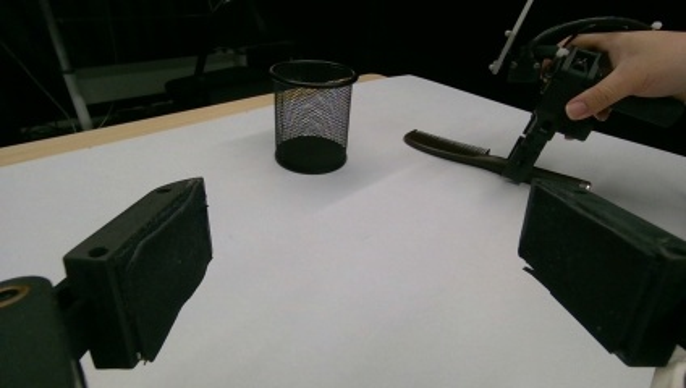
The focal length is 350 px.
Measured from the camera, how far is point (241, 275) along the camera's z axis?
10.03 inches

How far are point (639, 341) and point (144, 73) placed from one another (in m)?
1.841

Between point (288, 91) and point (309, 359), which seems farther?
point (288, 91)

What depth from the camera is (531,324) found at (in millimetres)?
239

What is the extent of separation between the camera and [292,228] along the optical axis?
0.302m

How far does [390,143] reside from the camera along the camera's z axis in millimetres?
460

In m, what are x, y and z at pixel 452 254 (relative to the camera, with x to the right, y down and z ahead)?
(0.091, 0.050, 0.291)

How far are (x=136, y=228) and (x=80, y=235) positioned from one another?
27.0 cm

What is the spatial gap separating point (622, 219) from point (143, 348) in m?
0.102

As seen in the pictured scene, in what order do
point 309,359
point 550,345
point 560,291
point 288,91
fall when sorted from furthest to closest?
point 288,91 → point 550,345 → point 309,359 → point 560,291

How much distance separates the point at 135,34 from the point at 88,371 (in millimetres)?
1916

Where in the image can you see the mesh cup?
(313, 118)

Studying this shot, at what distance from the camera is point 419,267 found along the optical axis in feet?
0.906

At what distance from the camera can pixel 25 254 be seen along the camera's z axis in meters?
0.254

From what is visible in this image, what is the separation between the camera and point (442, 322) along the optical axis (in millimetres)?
235

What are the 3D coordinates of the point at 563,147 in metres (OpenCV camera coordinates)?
(0.311, -0.065, 0.491)

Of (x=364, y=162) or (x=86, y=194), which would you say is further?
(x=364, y=162)

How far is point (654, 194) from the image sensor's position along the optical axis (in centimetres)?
40.4

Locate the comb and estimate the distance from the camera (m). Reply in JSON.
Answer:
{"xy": [453, 146], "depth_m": 0.441}
